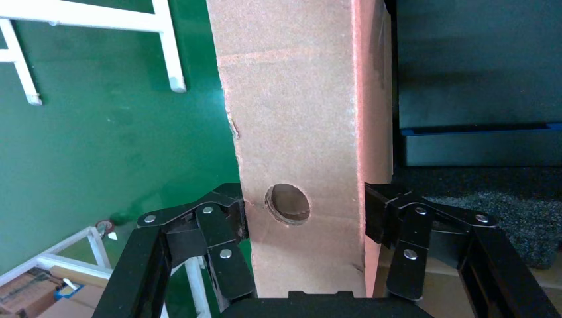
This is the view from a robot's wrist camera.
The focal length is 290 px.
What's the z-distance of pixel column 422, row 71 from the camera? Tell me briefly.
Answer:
Looks like 35.3cm.
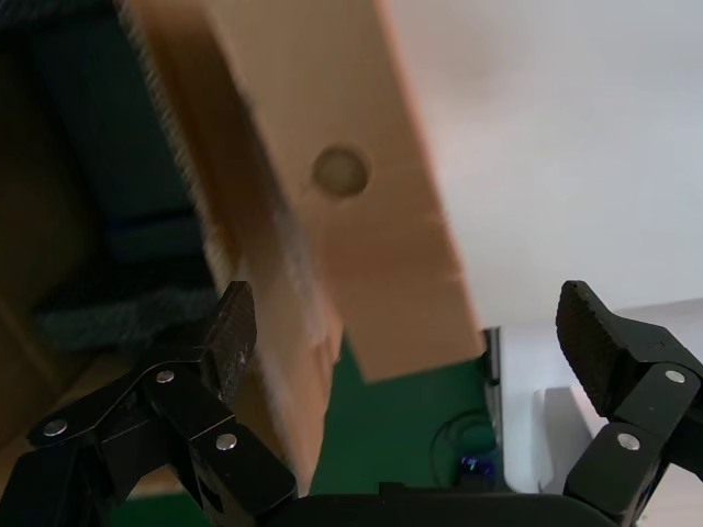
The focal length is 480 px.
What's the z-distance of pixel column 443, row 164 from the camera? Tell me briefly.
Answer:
Looks like 37.5cm.
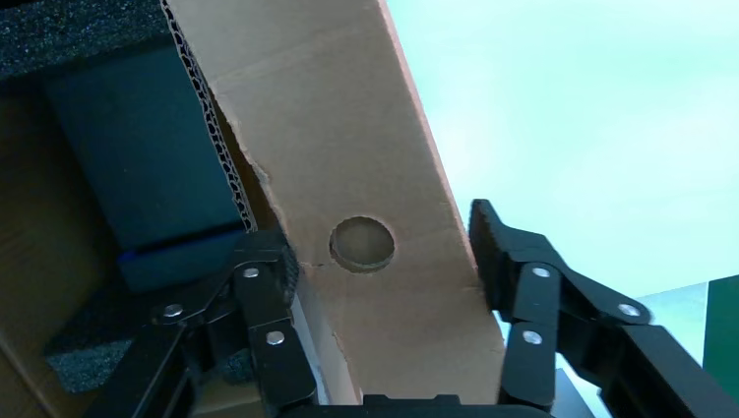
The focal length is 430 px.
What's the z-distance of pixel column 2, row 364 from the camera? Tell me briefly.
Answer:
Looks like 34.1cm.
